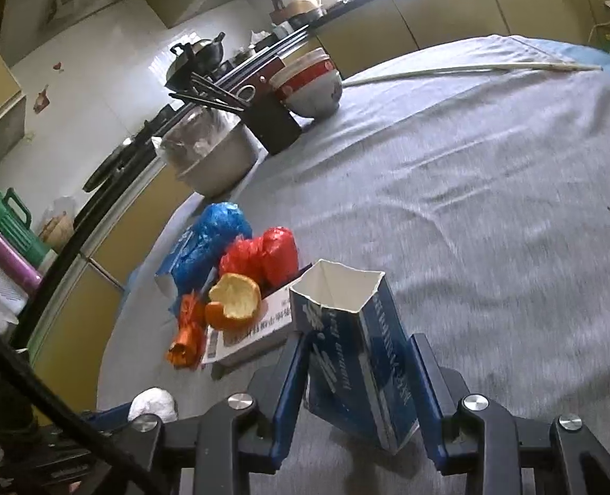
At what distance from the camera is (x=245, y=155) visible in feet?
1.889

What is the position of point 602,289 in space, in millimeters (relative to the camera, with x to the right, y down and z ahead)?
(147, 21, 111)

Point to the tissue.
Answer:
[153, 403]

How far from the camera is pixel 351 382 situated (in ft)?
0.343

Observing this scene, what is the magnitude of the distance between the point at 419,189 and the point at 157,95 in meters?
1.524

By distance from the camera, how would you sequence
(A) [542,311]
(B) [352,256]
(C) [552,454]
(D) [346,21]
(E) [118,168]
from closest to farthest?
(C) [552,454] < (A) [542,311] < (B) [352,256] < (E) [118,168] < (D) [346,21]

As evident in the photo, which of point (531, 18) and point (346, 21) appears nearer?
point (531, 18)

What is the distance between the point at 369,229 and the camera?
26.1 cm

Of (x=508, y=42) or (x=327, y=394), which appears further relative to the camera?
(x=508, y=42)

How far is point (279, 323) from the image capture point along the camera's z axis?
8.93 inches

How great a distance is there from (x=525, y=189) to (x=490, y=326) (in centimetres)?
10.8

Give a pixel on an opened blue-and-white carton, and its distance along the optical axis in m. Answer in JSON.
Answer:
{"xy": [359, 358], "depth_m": 0.097}

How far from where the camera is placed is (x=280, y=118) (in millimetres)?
533

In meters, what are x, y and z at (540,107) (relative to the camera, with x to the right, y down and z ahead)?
(0.216, -0.136, 0.226)

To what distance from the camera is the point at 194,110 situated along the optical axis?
536mm

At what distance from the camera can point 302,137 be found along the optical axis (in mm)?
536

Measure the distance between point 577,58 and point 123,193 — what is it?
0.909 m

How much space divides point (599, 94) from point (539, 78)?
0.098m

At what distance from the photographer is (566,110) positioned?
20.2 cm
